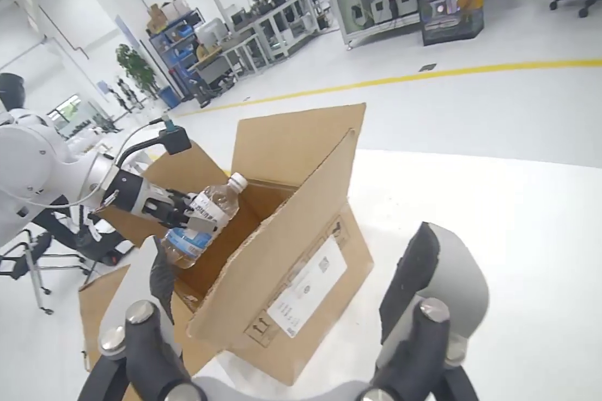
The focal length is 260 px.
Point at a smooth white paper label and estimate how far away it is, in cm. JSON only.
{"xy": [316, 279], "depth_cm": 35.5}
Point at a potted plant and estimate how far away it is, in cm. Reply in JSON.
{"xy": [137, 69], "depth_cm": 480.0}
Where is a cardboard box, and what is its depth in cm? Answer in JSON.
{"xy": [266, 292], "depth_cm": 28.8}
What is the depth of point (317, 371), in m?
0.389
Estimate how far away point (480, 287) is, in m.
0.079
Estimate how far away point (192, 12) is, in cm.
421.9
